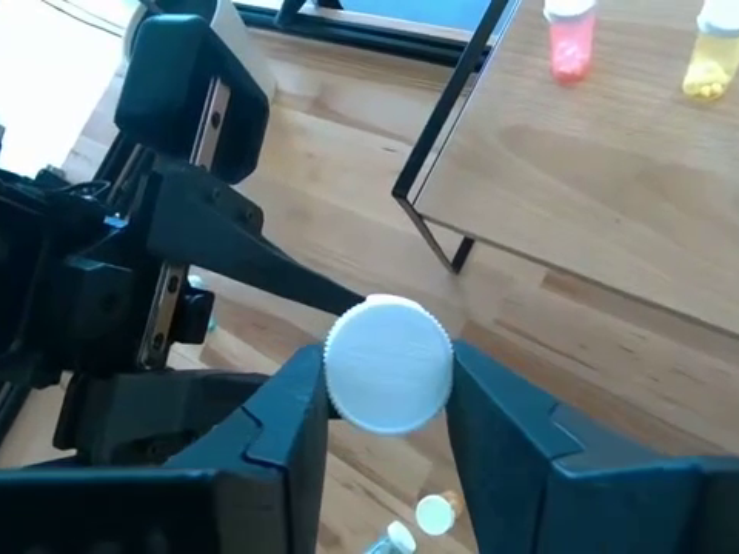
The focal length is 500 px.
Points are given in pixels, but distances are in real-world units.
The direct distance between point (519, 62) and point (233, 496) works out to 37.4 centimeters.
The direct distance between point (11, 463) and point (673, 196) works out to 77.3 centimeters.
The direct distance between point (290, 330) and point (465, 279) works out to 18.9 centimeters.
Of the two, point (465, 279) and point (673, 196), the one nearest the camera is point (673, 196).
